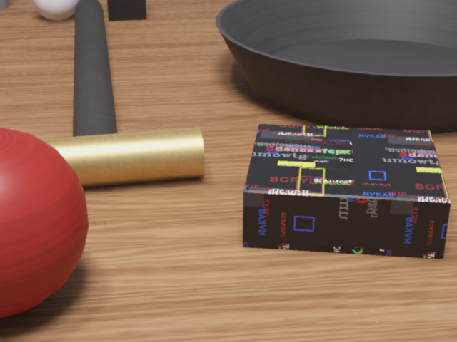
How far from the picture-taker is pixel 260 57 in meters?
0.462

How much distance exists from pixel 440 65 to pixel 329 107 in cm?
14.9

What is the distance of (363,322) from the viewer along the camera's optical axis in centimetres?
29.6

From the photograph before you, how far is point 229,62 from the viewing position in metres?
0.589

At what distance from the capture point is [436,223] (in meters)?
0.328

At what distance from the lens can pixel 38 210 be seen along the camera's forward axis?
271 millimetres

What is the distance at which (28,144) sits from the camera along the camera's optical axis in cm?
28.6

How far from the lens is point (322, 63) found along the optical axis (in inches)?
22.56

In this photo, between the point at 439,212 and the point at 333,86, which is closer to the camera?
the point at 439,212

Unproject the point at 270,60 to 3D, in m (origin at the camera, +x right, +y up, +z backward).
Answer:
(0.025, 0.066, -0.456)

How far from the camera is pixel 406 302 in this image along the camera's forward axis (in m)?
0.308

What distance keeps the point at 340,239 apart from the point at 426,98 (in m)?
0.136

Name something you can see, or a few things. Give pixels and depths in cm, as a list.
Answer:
- box (345, 192): 33.1 cm

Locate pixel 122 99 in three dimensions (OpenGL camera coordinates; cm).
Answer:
(-7.2, 4.9, -51.8)

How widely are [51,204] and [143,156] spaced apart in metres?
0.117

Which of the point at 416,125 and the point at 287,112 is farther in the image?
the point at 287,112

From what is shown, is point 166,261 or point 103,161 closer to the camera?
point 166,261

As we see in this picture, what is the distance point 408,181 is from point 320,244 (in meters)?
0.048
